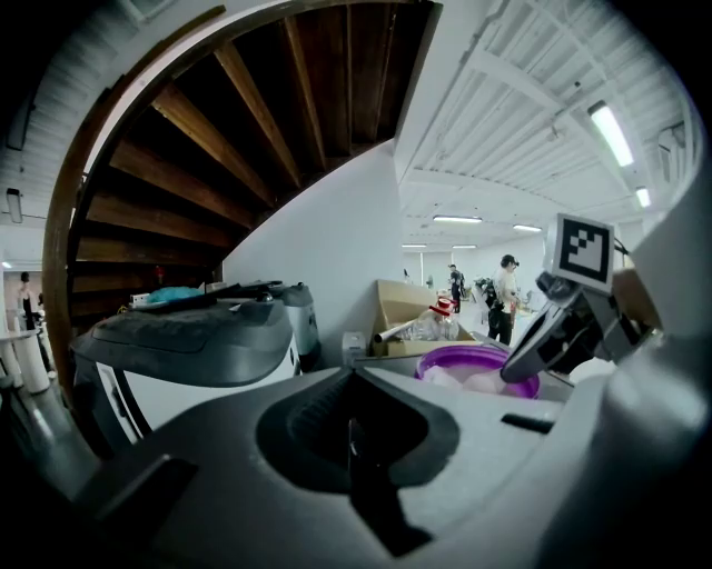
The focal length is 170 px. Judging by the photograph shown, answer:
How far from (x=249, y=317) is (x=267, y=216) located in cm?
131.0

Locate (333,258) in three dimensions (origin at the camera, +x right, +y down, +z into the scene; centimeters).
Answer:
(-17.1, -23.1, 143.2)

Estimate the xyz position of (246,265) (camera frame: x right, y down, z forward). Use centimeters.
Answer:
(-98.2, -18.5, 139.3)

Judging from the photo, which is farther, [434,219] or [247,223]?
[434,219]

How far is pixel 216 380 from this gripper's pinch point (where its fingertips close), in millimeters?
257

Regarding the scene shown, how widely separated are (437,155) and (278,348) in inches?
99.26

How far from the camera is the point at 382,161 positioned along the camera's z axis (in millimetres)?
1402

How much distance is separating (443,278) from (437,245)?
1.189m

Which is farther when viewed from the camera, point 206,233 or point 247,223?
point 247,223

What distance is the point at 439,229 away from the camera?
421.7cm

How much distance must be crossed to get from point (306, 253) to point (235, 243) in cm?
67.8

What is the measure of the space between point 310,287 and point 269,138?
1.120 metres

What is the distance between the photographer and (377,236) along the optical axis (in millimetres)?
1462

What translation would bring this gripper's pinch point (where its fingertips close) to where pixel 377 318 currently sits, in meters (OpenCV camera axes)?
(0.178, 0.199, 1.130)

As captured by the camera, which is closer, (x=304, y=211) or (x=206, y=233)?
(x=206, y=233)

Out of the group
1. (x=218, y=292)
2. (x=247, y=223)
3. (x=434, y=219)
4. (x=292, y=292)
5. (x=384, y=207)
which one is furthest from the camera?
(x=434, y=219)

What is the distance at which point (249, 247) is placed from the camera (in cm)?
137.2

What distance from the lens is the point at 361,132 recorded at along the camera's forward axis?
115.6 centimetres

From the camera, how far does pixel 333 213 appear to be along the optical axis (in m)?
1.393

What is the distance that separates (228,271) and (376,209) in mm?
1516

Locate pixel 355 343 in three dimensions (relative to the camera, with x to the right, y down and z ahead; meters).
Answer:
(0.016, 0.394, 1.084)

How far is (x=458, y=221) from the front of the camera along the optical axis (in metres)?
3.223

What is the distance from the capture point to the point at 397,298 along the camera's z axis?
131.3 centimetres

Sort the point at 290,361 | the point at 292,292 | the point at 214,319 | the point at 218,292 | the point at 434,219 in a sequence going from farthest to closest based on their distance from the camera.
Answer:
the point at 434,219 > the point at 292,292 > the point at 290,361 > the point at 218,292 > the point at 214,319

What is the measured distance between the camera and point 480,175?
6.341ft

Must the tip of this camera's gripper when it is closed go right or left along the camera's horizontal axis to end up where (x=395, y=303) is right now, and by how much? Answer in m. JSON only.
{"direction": "right", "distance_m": 0.319}

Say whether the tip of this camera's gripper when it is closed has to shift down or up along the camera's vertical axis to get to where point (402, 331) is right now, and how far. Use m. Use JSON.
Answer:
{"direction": "down", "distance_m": 0.192}
